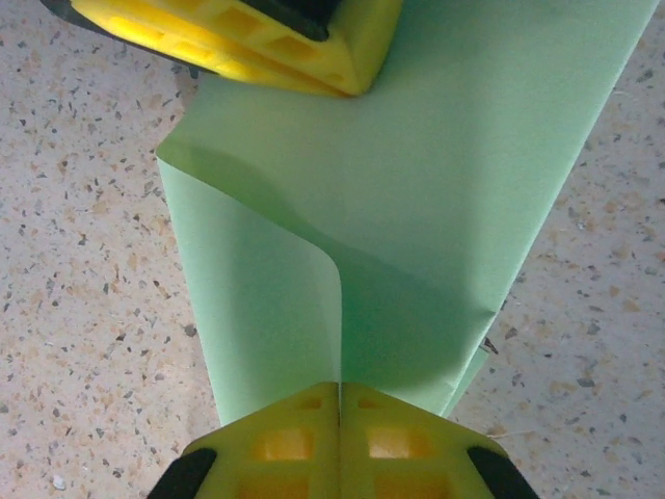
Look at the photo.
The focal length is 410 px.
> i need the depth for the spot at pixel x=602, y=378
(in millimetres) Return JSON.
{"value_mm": 88}
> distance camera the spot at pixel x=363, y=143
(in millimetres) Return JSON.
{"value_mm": 99}
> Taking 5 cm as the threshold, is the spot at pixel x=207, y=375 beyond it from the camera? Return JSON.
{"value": true}
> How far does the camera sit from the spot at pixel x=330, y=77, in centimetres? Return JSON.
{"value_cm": 8.3}
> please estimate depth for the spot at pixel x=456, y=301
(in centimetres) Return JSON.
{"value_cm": 9.2}
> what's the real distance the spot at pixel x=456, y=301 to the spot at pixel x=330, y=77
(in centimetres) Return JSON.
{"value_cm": 5.6}
